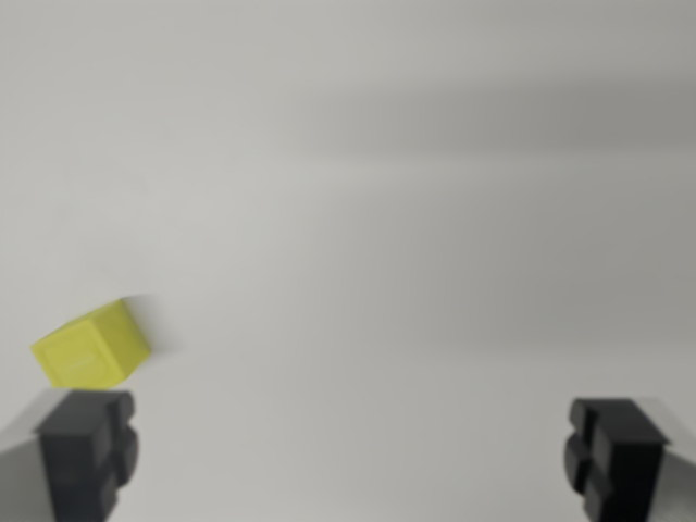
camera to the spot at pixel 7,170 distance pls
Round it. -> 44 centimetres
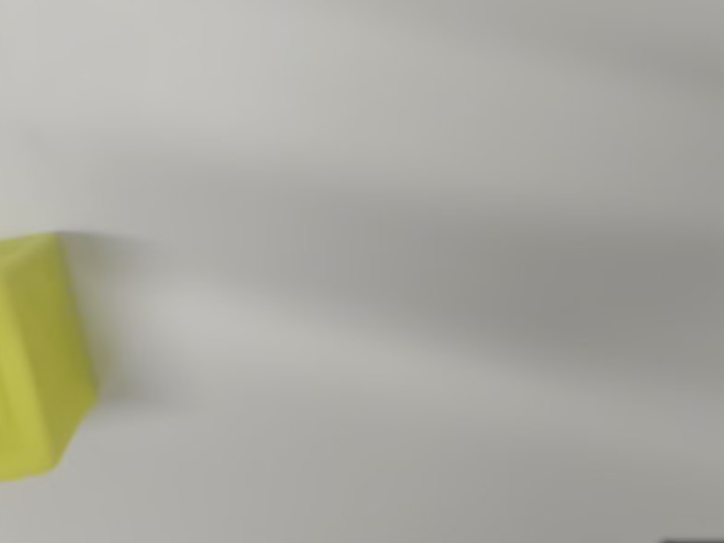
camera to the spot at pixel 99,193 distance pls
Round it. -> 27 centimetres
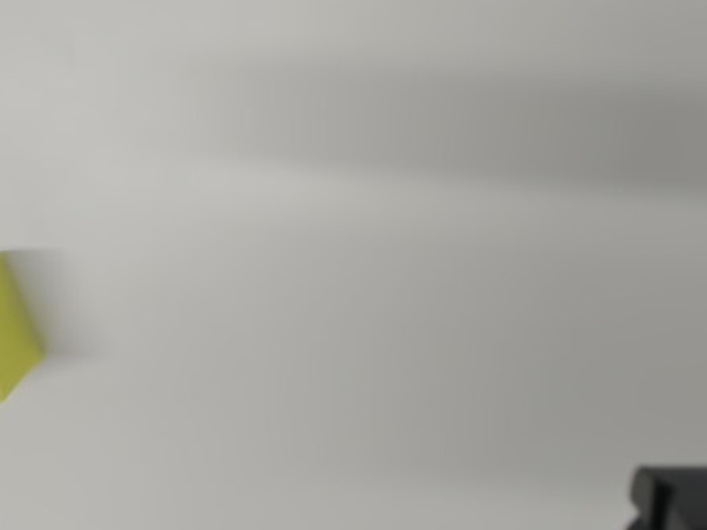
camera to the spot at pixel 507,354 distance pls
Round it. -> 39 centimetres
